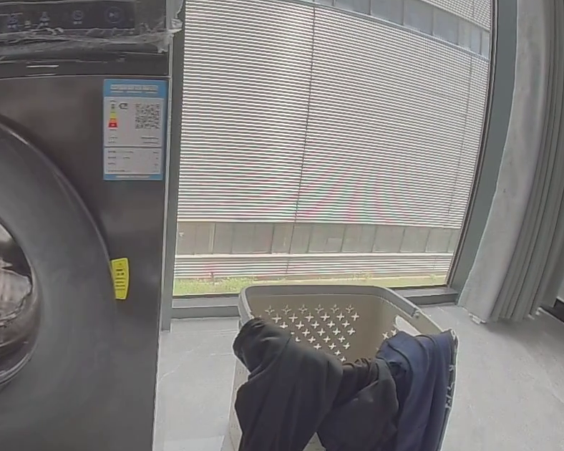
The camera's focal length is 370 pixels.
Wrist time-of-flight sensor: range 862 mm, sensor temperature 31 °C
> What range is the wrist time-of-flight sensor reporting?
862 mm
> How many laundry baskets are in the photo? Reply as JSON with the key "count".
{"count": 1}
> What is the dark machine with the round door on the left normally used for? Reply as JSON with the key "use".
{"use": "washing clothes"}
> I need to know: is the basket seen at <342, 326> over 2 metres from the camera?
no
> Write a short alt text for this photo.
Dark clothes hang over the edge of a laundry basket beside a washing machine, in front of a large window.
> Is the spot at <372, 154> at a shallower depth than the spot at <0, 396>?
no
